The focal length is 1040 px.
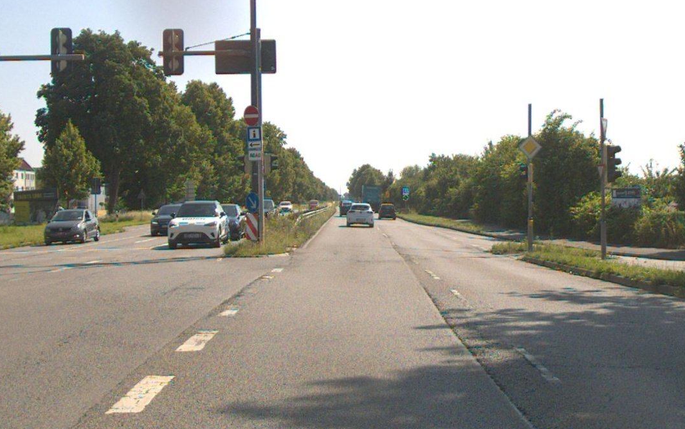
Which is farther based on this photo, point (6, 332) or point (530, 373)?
point (6, 332)

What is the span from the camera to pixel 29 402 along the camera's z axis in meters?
8.03

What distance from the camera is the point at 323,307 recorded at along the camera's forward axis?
14.5m

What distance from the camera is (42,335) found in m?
11.9

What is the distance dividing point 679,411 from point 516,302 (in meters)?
7.77

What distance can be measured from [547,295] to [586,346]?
5703mm

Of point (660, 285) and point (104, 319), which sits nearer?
point (104, 319)

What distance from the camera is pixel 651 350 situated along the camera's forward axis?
33.8ft

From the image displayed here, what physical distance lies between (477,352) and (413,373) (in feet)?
4.89

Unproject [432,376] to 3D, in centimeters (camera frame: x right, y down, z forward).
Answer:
(78, 133, 894)

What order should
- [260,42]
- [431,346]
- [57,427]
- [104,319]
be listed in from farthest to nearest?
1. [260,42]
2. [104,319]
3. [431,346]
4. [57,427]

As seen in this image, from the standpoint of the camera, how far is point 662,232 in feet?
153

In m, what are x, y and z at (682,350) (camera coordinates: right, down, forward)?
(3.42, 1.30, 10.36)

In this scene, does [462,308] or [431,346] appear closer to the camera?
[431,346]

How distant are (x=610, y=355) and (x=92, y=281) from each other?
13.3 m

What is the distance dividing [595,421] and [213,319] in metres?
6.90

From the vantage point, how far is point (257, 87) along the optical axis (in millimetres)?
31290

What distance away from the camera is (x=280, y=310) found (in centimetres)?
1423

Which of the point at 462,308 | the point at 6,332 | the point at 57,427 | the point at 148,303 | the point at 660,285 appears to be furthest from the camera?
the point at 660,285

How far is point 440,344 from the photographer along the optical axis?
428 inches

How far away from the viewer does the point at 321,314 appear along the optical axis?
13743 mm

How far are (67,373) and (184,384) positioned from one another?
4.46ft

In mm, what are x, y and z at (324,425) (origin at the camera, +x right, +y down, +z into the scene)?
(-121, 1365, 7088)
